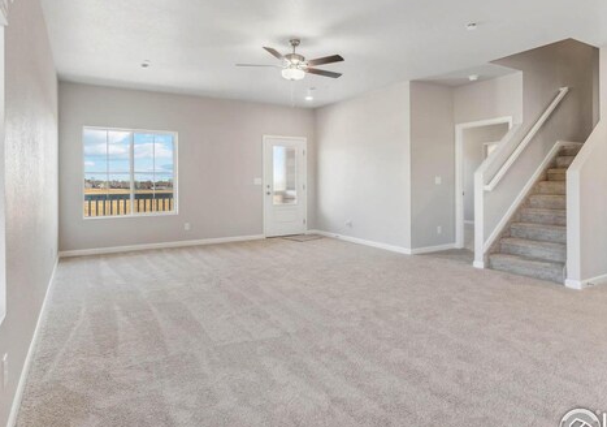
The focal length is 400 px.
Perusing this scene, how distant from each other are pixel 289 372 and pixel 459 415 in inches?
37.9

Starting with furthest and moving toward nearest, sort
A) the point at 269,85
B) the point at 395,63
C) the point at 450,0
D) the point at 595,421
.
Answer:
the point at 269,85
the point at 395,63
the point at 450,0
the point at 595,421

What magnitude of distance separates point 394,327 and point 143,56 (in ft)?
13.9

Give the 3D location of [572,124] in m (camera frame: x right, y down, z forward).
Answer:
(4.30, -1.43, 6.31)

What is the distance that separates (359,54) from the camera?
4.86m

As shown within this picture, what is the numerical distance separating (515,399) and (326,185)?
20.8 ft

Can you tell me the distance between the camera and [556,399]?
6.97 feet

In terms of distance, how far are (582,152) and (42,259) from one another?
557 centimetres

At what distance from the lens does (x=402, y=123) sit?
6.37 m

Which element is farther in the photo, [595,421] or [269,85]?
[269,85]

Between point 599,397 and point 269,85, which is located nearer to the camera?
point 599,397

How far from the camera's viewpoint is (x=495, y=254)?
525 cm

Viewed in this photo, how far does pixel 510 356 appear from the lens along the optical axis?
263cm

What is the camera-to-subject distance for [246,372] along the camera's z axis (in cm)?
244

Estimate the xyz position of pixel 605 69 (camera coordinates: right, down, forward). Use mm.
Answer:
(3530, -1688, 4592)

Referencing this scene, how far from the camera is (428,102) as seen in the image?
253 inches

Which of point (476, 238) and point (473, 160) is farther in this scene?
point (473, 160)

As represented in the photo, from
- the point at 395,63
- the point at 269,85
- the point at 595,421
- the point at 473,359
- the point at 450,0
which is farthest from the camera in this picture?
the point at 269,85

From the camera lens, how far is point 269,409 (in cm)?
205

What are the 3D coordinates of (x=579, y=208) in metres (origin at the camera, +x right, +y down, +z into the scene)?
(2.92, -0.06, 4.22)

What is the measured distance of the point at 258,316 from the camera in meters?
3.43

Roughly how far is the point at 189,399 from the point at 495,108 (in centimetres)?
590

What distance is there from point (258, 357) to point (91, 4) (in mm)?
3257
